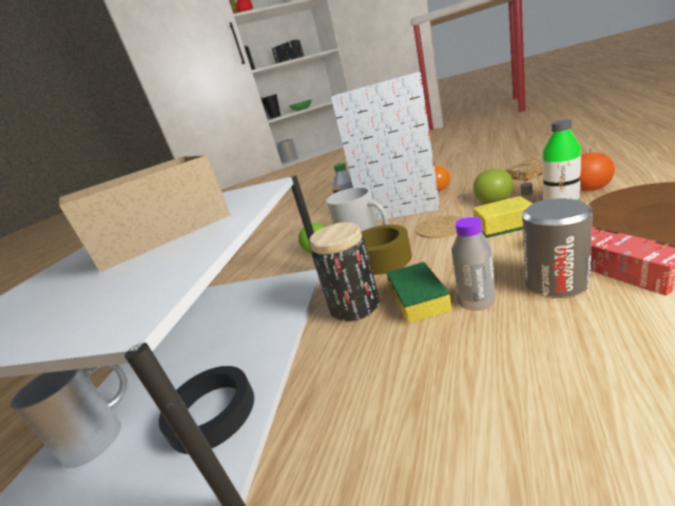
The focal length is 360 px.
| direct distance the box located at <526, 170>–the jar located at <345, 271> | 58.9 cm |
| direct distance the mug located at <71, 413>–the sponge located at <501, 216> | 66.1 cm |
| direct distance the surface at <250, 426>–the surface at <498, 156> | 99.4 cm |
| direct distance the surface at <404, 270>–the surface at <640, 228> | 36.0 cm |
